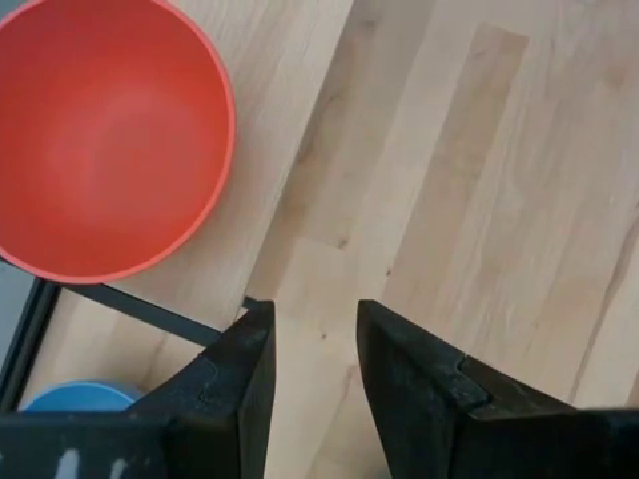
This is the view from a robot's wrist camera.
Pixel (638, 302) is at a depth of 16 in.
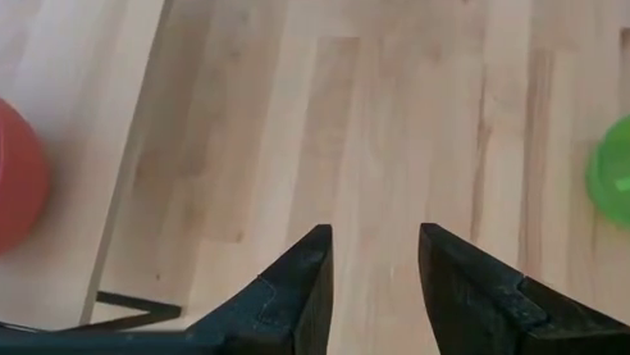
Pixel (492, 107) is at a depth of 17 in.
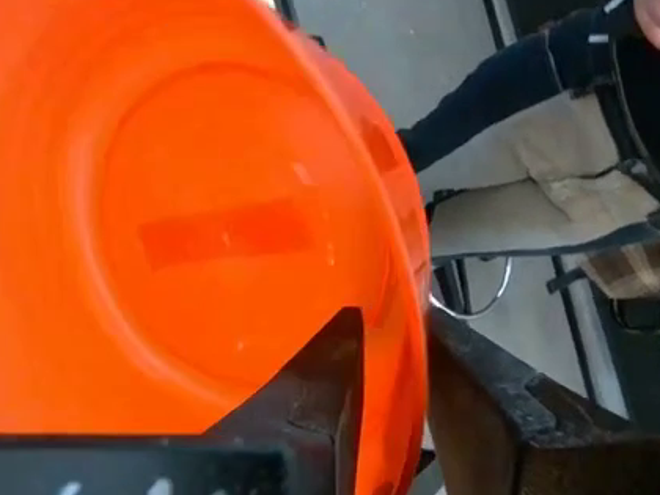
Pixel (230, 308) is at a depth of 6 in.
